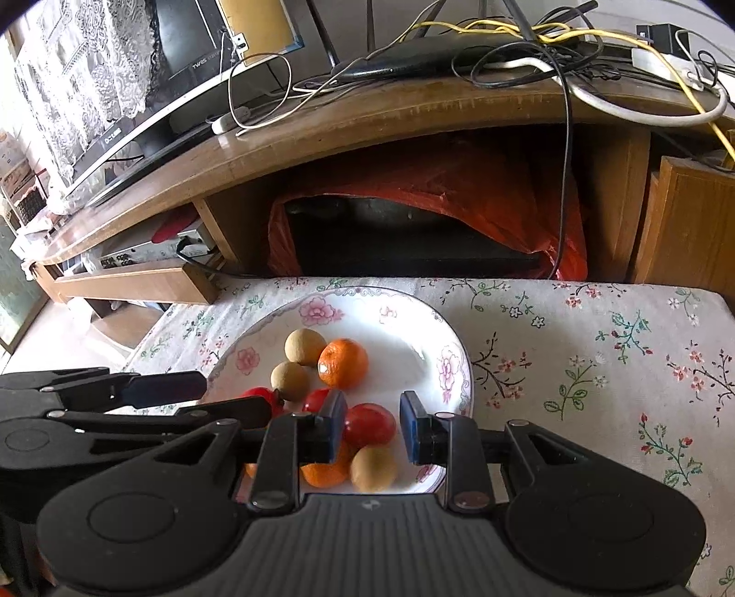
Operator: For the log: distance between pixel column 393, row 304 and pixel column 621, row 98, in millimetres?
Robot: 225
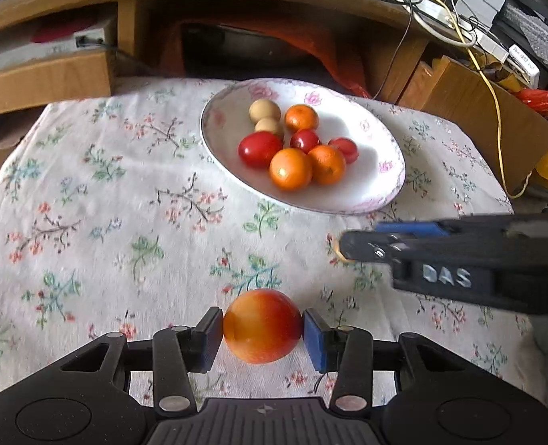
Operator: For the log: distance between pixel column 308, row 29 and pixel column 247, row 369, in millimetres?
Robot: 431
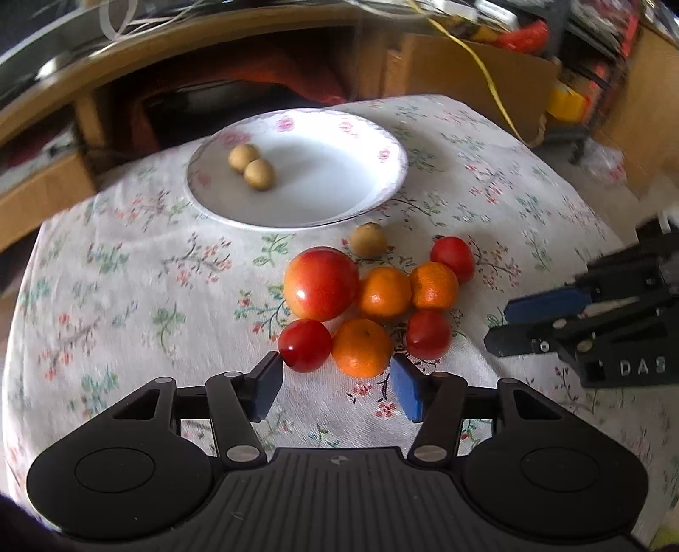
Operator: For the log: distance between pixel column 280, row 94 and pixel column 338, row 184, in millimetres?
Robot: 254
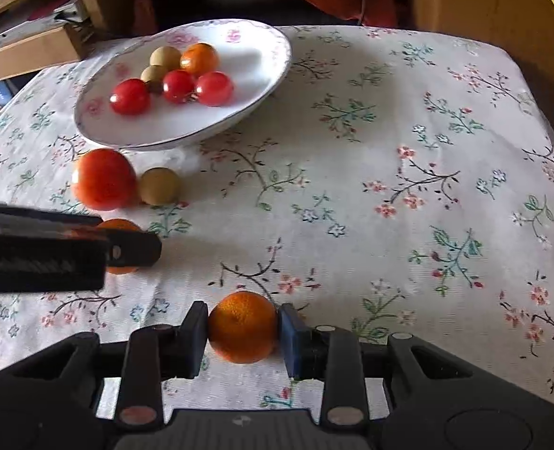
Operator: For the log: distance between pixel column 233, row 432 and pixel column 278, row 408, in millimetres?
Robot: 108
